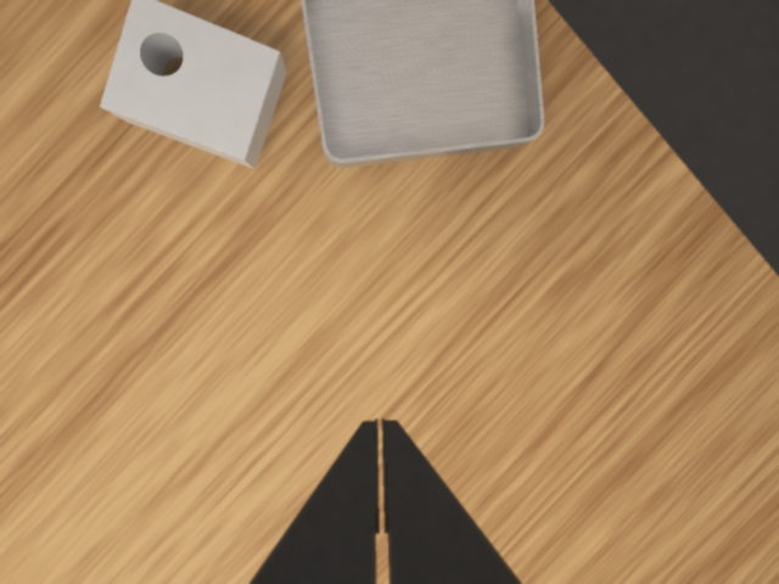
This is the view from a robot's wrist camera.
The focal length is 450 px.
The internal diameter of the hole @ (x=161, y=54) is 1.9 cm.
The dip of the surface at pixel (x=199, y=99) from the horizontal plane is 0°.
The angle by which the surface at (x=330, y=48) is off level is 0°.
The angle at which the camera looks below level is 81°.
